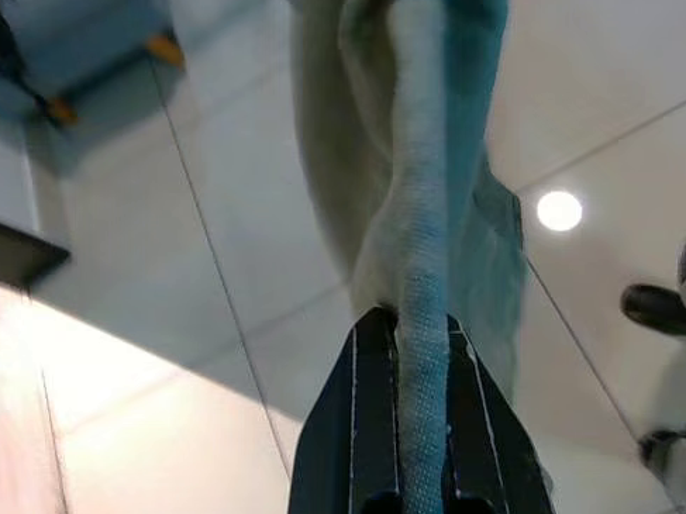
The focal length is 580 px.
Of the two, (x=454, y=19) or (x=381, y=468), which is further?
(x=454, y=19)

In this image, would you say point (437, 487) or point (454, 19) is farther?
point (454, 19)

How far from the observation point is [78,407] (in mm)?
1203

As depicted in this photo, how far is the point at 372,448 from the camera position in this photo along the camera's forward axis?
0.07 metres

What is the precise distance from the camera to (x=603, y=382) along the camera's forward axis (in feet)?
2.95

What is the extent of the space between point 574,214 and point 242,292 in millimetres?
644

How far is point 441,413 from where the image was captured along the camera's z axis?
0.07 m

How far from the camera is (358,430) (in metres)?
0.07

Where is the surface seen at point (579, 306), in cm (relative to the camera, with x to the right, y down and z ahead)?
(39.8, 8.3, 94.5)

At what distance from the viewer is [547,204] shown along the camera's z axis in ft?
3.31

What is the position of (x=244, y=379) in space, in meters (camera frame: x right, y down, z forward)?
(-0.190, 0.236, 1.094)

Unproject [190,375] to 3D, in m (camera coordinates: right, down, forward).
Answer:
(-0.303, 0.236, 1.134)

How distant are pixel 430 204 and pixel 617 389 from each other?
0.94 m

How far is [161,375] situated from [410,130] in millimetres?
1165

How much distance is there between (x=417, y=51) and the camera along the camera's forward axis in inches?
3.62

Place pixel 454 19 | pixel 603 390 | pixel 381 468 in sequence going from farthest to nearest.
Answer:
pixel 603 390, pixel 454 19, pixel 381 468

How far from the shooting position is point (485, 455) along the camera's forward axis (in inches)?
2.73

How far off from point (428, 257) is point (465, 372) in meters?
0.02

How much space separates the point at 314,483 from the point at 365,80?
80mm

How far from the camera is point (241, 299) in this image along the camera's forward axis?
1139 millimetres

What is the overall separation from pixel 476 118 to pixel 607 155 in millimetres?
1002

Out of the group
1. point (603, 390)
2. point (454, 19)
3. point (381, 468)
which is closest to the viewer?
point (381, 468)
